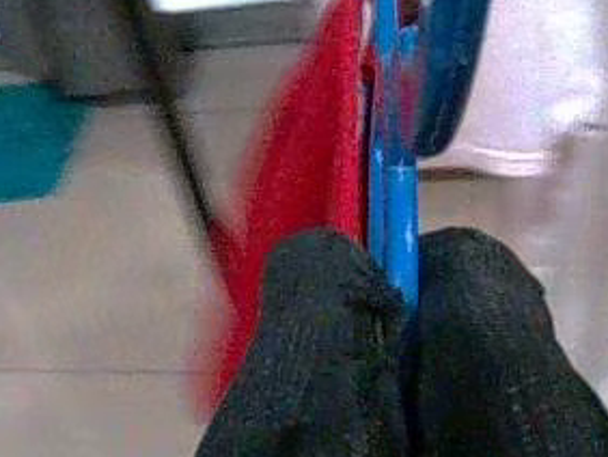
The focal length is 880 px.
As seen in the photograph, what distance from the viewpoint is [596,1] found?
412 millimetres

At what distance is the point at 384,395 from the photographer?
6.9cm

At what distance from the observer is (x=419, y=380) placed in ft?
0.250

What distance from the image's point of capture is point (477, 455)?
65 millimetres

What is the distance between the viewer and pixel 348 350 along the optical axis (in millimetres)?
71

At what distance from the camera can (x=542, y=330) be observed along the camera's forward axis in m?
0.076

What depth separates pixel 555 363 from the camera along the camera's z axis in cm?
7.1

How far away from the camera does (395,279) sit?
0.088m
